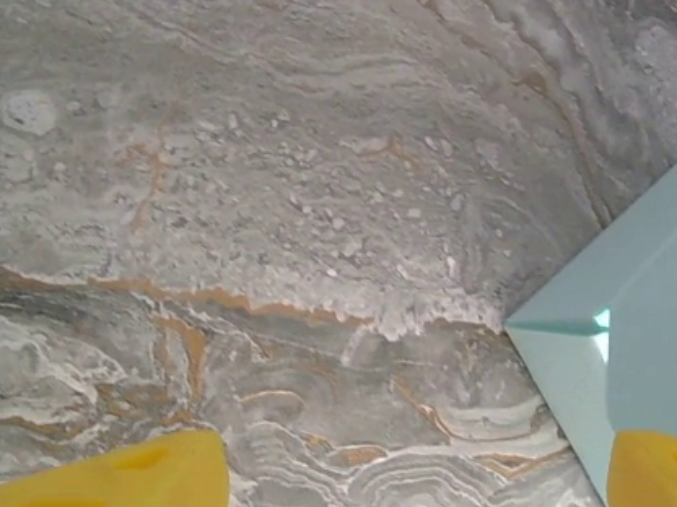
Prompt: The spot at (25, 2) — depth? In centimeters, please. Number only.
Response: 14.7

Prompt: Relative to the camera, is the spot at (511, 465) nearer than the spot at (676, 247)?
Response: Nope.

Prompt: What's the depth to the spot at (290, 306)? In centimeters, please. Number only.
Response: 16.9

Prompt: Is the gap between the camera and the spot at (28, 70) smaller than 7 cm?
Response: Nope.

